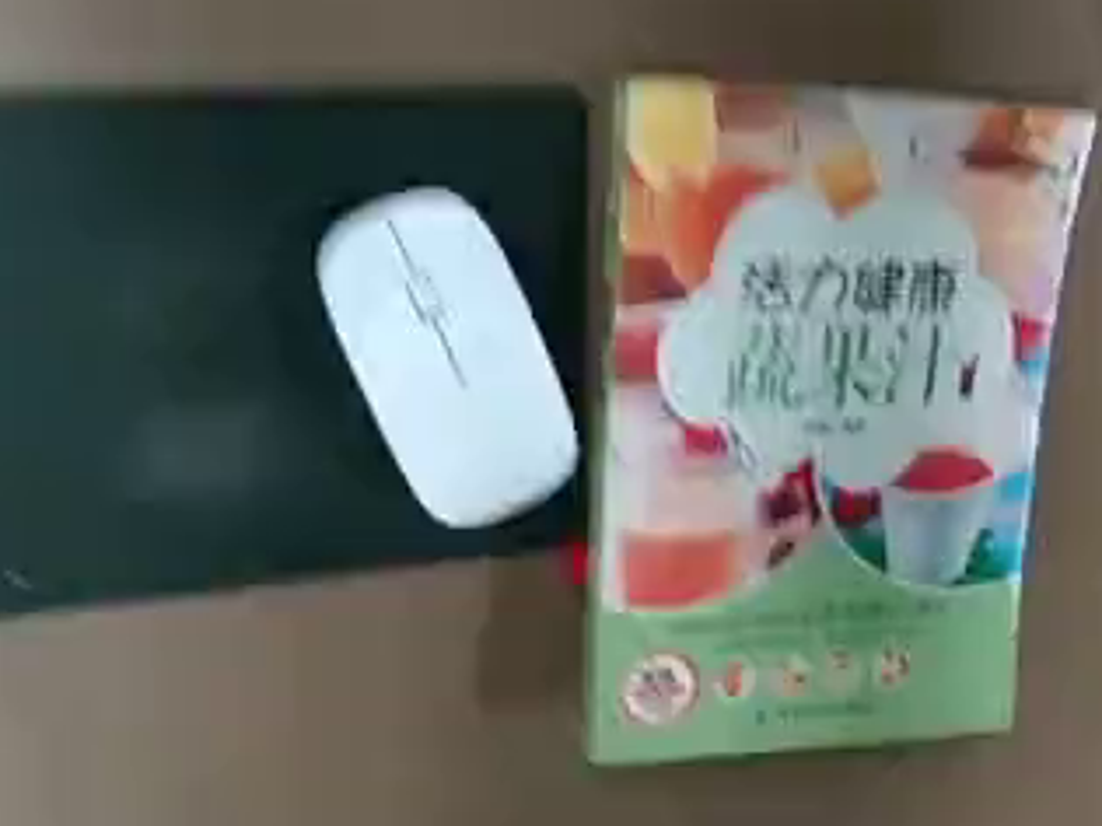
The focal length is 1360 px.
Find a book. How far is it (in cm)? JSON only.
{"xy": [834, 260], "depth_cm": 47.3}
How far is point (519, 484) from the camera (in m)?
0.459
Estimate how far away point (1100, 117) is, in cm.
50.4
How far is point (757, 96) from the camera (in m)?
0.446
